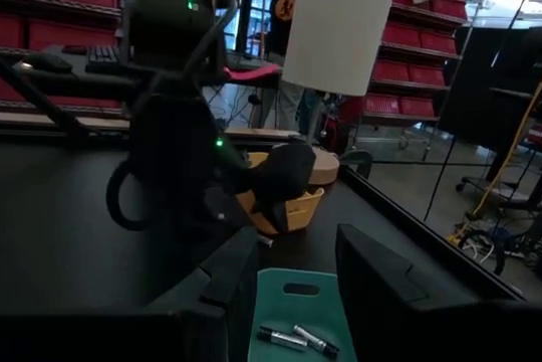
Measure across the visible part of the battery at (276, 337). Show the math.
Real span ≈ 4.2 cm
Opposite edges: (259, 332), (306, 346)
Span in pixels = sqrt((306 - 259)^2 + (346 - 332)^2) = 49 px
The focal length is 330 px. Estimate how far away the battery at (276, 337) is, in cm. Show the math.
Depth = focal length * real span / span in pixels = 330 * 4.2 / 49 = 28.3 cm
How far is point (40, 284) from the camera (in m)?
0.300
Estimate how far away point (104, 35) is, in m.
2.334
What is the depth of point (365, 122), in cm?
350.5
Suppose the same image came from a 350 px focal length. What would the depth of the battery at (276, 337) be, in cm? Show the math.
Depth = focal length * real span / span in pixels = 350 * 4.2 / 49 = 30.0 cm
